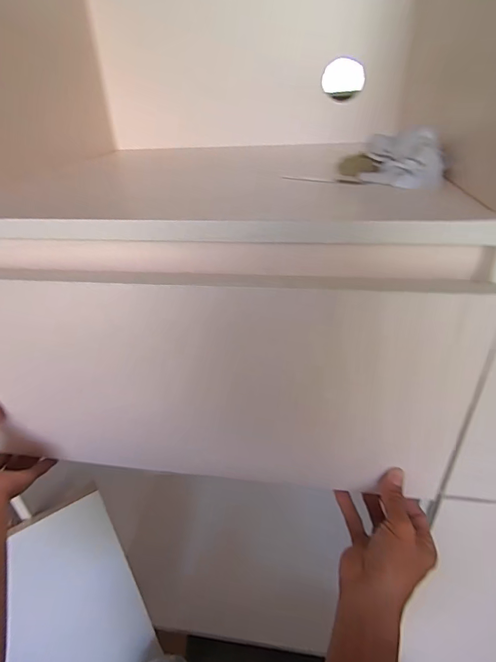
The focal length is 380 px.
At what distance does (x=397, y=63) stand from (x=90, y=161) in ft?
1.84

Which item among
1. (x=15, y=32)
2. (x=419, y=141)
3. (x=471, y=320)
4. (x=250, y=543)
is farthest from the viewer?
(x=250, y=543)

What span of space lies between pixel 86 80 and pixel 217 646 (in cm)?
114.2

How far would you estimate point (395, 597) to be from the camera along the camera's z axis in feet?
1.11

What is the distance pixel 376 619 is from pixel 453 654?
65.2 centimetres

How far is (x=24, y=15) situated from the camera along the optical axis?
564mm

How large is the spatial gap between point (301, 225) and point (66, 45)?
0.60m

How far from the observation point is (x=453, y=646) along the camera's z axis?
2.509 ft

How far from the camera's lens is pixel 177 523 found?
0.91 metres

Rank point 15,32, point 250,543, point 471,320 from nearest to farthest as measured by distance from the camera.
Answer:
point 471,320, point 15,32, point 250,543

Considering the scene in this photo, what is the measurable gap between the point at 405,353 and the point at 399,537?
6.78 inches

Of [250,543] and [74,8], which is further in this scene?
[250,543]

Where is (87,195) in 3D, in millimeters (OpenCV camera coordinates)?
(-312, -263, 746)

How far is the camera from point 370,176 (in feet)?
1.38

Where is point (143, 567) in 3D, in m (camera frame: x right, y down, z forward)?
(-0.239, 0.543, 0.881)

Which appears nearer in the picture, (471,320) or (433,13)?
(471,320)

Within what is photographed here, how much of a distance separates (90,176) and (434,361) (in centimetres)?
68.5

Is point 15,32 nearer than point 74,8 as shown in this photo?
Yes

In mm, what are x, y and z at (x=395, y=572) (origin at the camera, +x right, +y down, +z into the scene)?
(132, 217, 346)

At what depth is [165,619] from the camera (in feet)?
2.77

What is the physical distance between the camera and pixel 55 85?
2.132 ft

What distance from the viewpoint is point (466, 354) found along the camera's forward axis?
33.4 centimetres

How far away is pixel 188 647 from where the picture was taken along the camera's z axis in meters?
0.81
